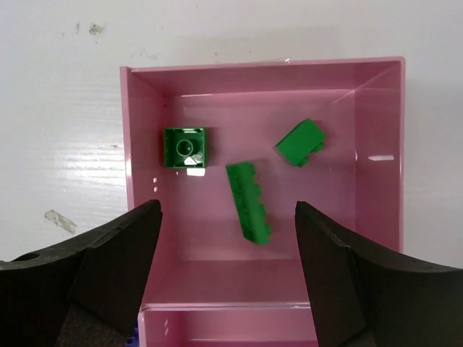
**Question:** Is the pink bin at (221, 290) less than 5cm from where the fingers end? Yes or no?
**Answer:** No.

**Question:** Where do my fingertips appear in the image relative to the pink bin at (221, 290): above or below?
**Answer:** Above.

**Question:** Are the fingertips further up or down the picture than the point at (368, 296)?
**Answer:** Up.

